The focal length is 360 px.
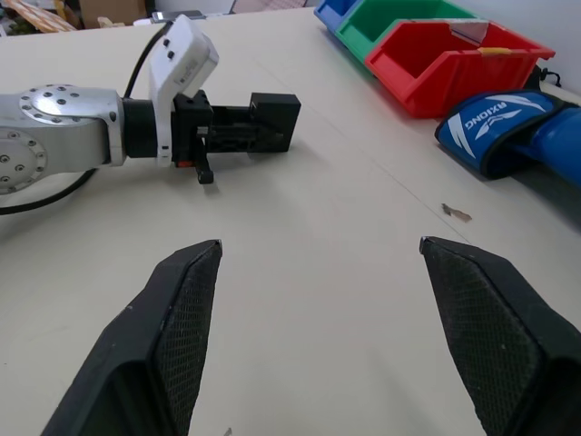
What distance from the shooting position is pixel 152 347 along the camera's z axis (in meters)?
0.06

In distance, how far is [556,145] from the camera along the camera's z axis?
31.8 cm

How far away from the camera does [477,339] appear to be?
0.07 meters

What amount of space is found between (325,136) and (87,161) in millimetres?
240

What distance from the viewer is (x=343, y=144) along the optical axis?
1.287ft

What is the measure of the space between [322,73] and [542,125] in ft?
0.96

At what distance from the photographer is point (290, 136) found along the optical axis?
35.5 centimetres

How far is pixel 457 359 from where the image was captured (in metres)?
0.08

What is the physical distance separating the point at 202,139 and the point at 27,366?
19.9 centimetres

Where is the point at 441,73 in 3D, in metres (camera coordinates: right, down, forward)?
(0.175, -0.163, 0.399)

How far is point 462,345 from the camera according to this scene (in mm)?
80

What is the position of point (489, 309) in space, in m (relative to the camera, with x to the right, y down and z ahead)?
(0.040, 0.018, 0.069)

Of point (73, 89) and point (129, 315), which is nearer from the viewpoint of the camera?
point (129, 315)

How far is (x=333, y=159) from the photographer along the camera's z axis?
37.0 cm

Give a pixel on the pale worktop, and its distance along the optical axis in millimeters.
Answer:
(345, 218), 308 millimeters

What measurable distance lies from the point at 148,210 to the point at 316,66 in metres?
0.36

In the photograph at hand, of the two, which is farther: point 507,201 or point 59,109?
point 507,201

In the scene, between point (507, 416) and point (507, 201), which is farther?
point (507, 201)
